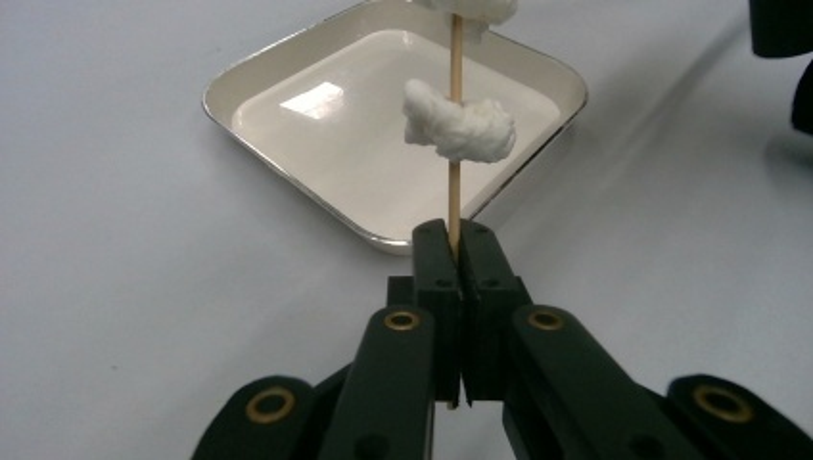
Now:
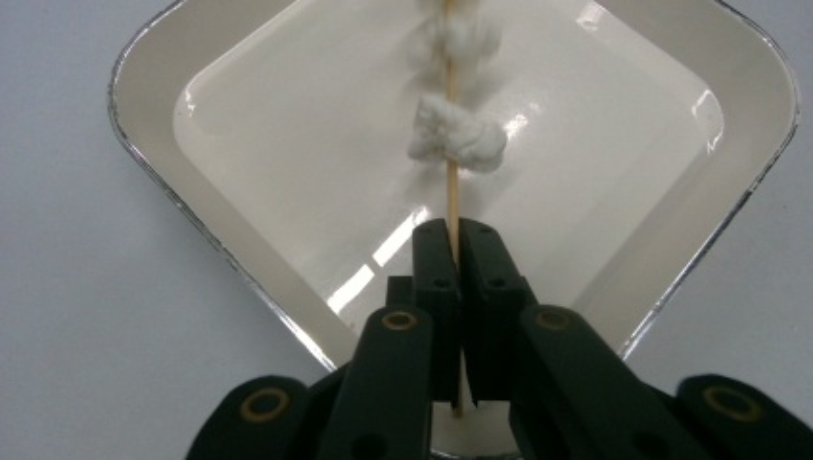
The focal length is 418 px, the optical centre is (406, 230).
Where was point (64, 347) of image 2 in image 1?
[155, 233]
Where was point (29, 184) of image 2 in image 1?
[139, 156]
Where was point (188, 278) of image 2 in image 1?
[236, 197]
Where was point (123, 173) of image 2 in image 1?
[198, 149]
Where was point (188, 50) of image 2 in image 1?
[243, 87]
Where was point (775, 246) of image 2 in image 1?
[598, 171]
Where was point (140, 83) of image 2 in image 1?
[217, 97]
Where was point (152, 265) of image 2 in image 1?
[214, 191]
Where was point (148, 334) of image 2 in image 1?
[209, 224]
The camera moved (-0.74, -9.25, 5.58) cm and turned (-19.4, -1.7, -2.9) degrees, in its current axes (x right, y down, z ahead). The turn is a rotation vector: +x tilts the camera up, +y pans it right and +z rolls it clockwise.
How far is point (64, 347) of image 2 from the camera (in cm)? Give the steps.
Match in image 1: (155, 233)
Lens distortion: small
Corrected for the turn = (155, 233) rotated by (19.4, 1.7, 2.9) degrees = (161, 74)
Disparity in y = 74 - 347 = -273 px
Pixels from centre = 74 - 230 = -156 px
Depth = (focal length * move down - pixels from centre * move ahead) / disparity = (418 * (-9.25) - (-156) * 5.58) / (-273) = (-3866.5 - (-870.48)) / (-273) = -2996.02 / (-273) = 11.0 cm
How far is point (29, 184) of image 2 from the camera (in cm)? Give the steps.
Match in image 1: (139, 156)
Lens distortion: small
Corrected for the turn = (139, 156) rotated by (19.4, 1.7, 2.9) degrees = (130, -18)
Disparity in y = -18 - 184 = -202 px
Pixels from centre = -18 - 230 = -248 px
Depth = (focal length * move down - pixels from centre * move ahead) / disparity = (418 * (-9.25) - (-248) * 5.58) / (-202) = (-3866.5 - (-1383.84)) / (-202) = -2482.66 / (-202) = 12.3 cm
